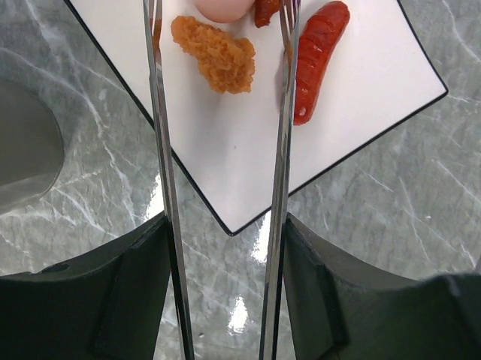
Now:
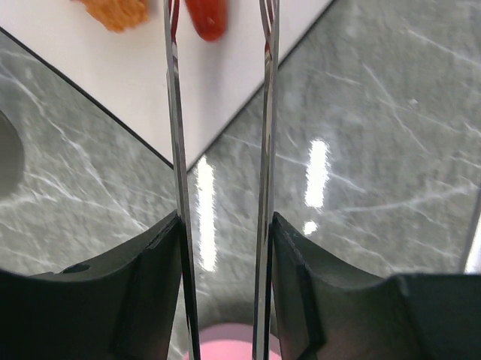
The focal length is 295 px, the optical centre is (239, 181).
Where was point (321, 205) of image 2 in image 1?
hidden
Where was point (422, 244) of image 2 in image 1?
hidden
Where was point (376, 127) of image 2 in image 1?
[396, 231]
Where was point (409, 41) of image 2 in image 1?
[436, 169]
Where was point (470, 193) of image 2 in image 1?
hidden
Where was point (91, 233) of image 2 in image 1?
hidden
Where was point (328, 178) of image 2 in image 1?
hidden
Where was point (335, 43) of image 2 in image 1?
[383, 154]
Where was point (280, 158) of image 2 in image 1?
hidden
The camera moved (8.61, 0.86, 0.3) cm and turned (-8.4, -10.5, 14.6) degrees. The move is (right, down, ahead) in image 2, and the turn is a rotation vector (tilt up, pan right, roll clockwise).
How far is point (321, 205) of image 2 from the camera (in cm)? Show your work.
Match in image 1: hidden, so can't triangulate
Depth ≈ 26.8 cm
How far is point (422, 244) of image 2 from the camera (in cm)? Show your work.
Match in image 1: hidden, so can't triangulate
Depth ≈ 28.1 cm
